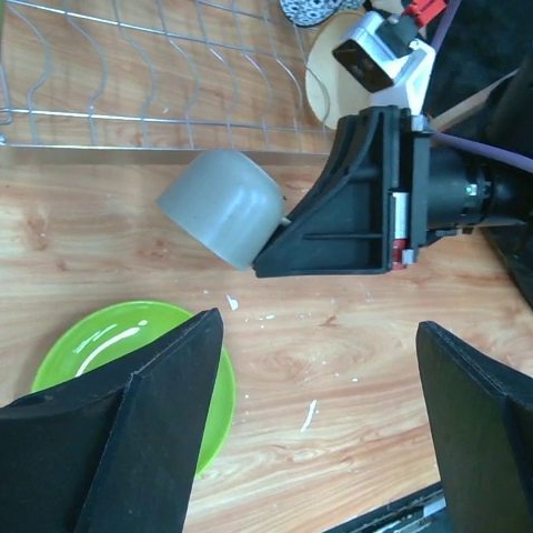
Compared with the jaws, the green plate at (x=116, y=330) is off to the left.
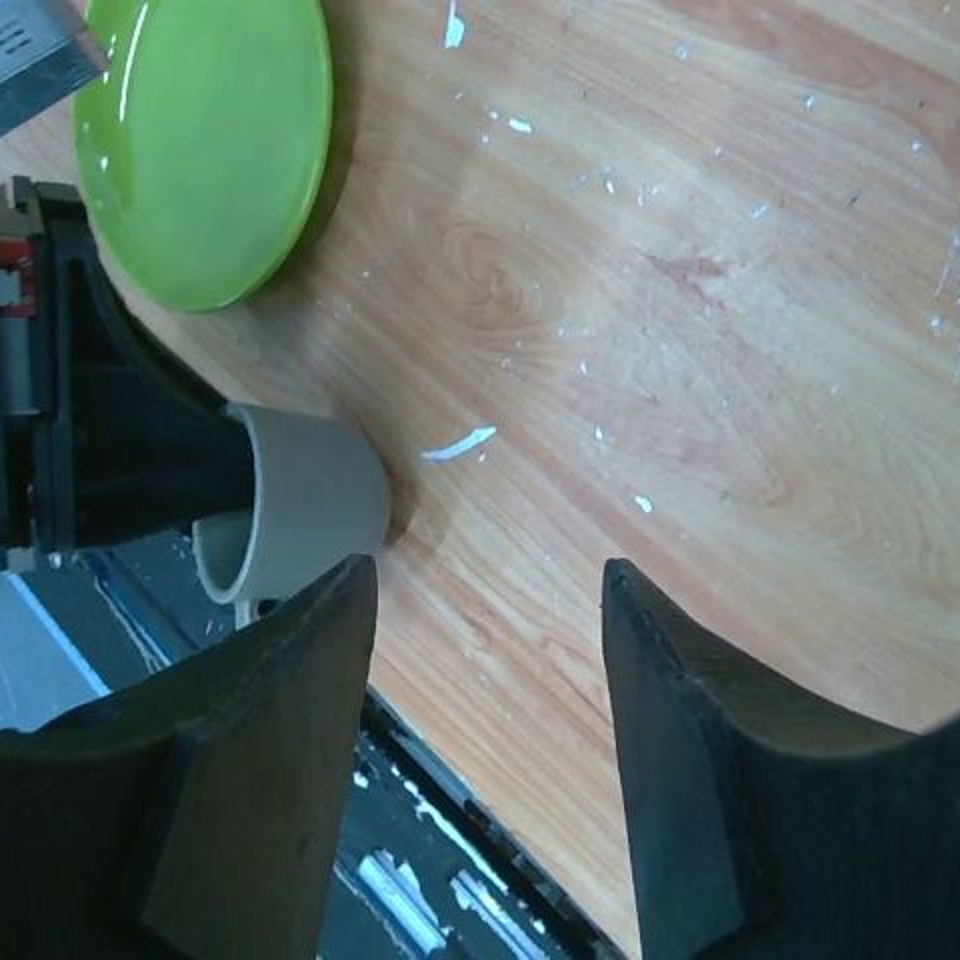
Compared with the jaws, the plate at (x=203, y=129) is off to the left.
